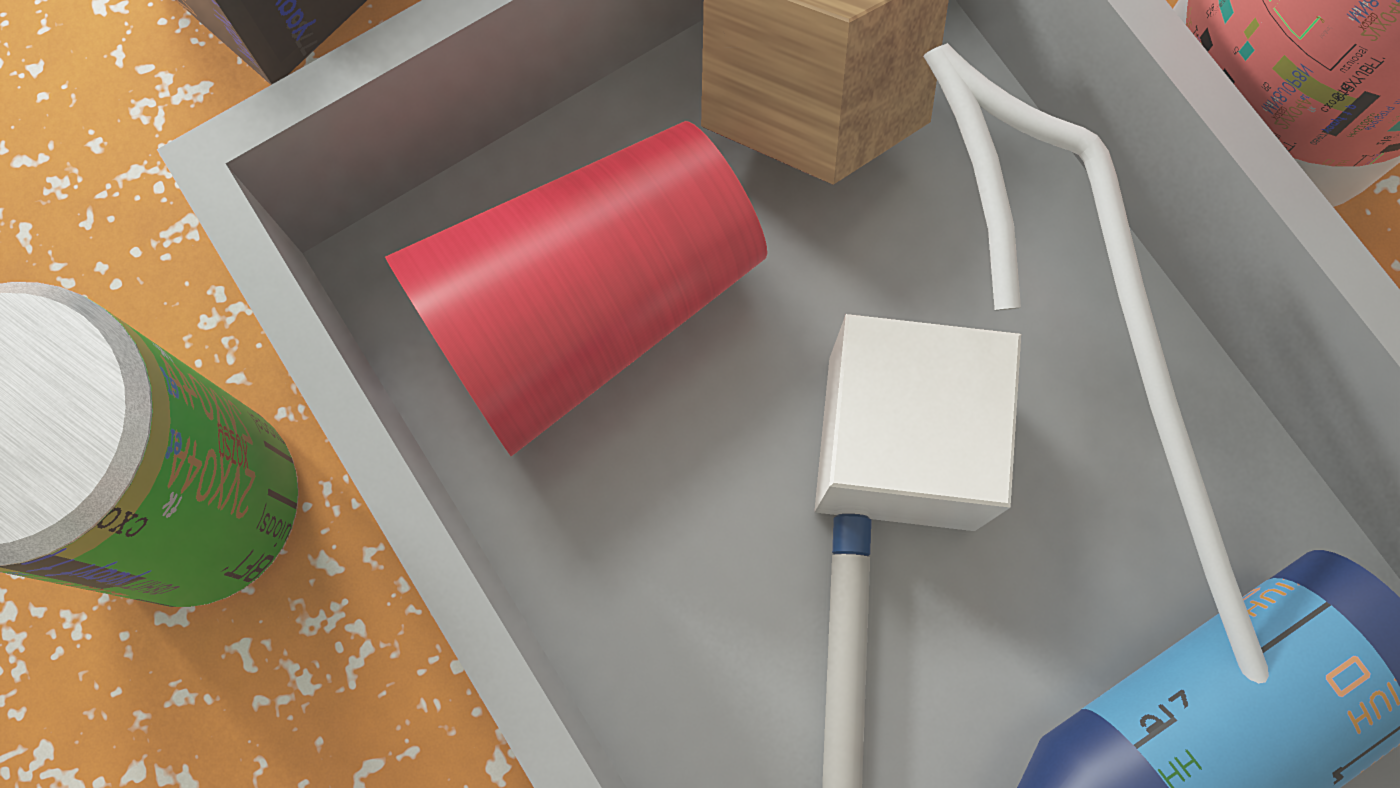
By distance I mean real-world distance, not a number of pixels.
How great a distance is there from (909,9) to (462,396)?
18.0 cm

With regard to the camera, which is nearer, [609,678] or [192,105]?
[609,678]

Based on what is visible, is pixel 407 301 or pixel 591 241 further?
pixel 407 301

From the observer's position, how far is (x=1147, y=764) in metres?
0.341

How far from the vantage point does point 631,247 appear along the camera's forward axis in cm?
36.5

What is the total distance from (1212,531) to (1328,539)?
3.39 inches

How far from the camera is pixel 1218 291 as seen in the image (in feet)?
1.329

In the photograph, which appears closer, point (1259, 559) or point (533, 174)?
point (1259, 559)

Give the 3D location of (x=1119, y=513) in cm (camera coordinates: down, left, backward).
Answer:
(3.7, -13.1, -40.9)

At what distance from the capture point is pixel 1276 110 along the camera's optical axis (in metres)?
0.382

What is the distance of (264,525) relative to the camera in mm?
383

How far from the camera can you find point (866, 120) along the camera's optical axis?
1.270ft

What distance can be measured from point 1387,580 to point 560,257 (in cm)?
27.1

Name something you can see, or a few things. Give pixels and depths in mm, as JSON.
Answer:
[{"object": "cup", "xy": [581, 276], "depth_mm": 362}]

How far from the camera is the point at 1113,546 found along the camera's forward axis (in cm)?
40.7

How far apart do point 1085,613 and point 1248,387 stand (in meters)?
0.091

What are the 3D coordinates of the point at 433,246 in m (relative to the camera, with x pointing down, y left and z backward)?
(-0.041, 0.074, -0.368)

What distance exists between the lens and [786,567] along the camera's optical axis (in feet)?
1.329
